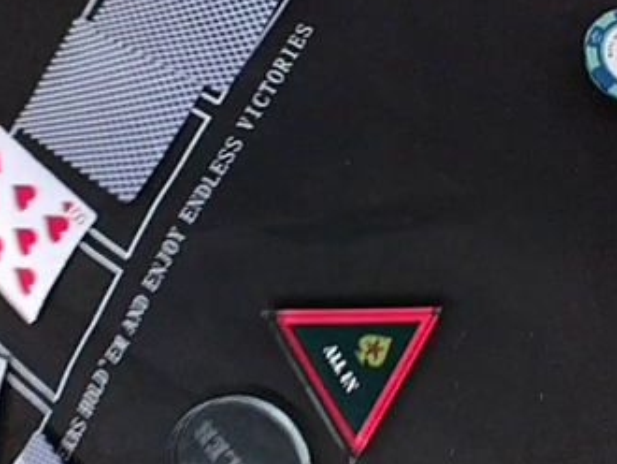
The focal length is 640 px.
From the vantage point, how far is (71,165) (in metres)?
0.285

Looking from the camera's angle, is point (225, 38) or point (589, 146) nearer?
point (589, 146)

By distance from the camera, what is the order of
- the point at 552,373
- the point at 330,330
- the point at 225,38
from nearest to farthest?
the point at 552,373
the point at 330,330
the point at 225,38

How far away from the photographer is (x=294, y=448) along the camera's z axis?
241mm

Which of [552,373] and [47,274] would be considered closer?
[552,373]

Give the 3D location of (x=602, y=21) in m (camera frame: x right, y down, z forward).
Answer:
(0.114, -0.084, 0.223)

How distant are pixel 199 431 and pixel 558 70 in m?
0.206

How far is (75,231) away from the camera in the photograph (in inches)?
10.98

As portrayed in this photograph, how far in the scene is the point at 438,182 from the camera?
0.799 ft

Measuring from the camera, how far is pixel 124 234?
0.274 metres

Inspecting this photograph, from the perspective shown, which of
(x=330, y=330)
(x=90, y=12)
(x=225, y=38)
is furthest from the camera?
(x=90, y=12)

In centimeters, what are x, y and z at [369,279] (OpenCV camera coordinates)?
(2.3, 1.8, 24.6)

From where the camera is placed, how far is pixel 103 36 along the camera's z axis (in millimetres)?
288

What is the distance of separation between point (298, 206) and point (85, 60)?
132mm

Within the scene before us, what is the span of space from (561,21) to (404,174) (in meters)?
0.093

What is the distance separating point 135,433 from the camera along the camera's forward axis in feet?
0.860

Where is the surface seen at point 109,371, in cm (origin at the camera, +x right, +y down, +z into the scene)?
(-8.9, 6.1, 26.9)

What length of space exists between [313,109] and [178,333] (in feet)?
0.356

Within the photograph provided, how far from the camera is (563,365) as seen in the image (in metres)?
0.224

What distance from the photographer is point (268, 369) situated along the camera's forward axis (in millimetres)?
251

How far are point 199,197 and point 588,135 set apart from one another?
0.161m

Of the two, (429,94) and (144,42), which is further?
(144,42)

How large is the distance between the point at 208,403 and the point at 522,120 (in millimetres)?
169
